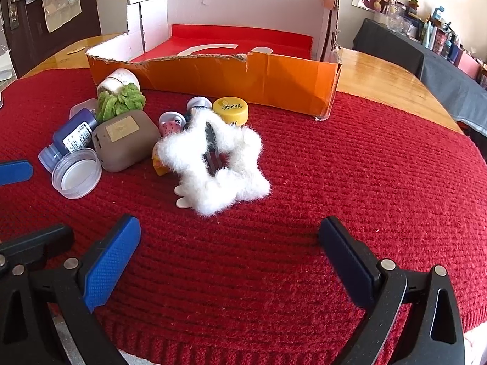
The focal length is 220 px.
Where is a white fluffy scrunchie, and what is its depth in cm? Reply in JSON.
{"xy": [239, 182], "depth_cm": 11.2}
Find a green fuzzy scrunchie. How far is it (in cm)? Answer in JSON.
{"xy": [112, 105], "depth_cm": 15.3}
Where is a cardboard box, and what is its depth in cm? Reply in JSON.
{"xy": [258, 44], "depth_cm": 32.1}
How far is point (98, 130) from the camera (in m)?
0.14
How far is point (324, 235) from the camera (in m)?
0.10
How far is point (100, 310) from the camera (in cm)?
7.2
